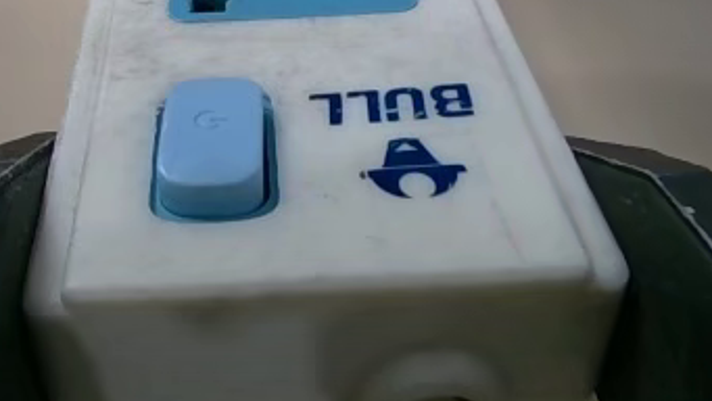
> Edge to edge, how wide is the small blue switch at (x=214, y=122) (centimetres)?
1.0 centimetres.
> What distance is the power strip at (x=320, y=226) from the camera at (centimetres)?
7.4 centimetres.
